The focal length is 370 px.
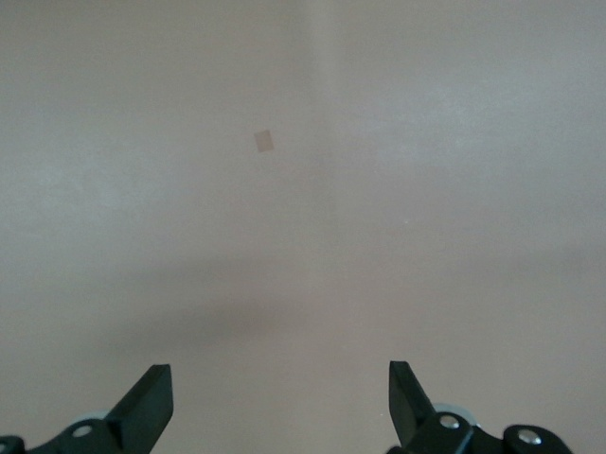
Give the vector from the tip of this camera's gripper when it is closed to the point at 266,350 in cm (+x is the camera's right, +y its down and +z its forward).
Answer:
(-5.2, 12.8, 41.8)

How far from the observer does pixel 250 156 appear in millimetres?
543

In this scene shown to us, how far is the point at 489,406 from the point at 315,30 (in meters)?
0.638

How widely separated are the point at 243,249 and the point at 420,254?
27.0cm

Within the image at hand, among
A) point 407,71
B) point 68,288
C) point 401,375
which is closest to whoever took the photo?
point 401,375

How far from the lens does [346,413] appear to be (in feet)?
1.951

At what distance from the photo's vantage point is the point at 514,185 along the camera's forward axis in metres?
0.541

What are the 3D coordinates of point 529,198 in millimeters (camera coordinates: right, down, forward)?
(333, -49, 543)

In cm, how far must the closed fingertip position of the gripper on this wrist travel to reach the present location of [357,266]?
40.7

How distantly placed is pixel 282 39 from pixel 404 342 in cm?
49.1

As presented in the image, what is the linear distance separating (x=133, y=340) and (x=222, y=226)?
0.778 feet

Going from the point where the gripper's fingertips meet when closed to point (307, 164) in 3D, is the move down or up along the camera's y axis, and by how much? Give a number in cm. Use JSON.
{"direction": "up", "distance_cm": 16.1}

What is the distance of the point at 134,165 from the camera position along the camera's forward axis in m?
0.548

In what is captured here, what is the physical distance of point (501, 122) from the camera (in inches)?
20.83

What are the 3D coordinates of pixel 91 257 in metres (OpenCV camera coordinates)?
(-0.334, 0.042, 0.568)

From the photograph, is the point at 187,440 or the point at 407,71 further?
the point at 187,440

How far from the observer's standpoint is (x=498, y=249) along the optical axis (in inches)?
21.80

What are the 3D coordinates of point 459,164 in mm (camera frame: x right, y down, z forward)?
(226, -99, 538)

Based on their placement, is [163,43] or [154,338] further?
[154,338]

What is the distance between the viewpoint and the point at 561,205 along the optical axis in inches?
21.37

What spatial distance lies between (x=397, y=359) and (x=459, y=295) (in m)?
0.141

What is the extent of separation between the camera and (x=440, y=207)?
1.796ft

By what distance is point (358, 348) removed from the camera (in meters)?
0.579

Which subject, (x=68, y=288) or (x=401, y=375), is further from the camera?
(x=68, y=288)

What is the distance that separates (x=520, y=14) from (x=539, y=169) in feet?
0.719

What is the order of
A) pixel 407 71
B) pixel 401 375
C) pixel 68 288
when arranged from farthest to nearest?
pixel 68 288 → pixel 407 71 → pixel 401 375

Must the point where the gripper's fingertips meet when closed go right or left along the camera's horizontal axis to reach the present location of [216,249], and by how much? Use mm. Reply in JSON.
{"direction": "left", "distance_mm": 127}
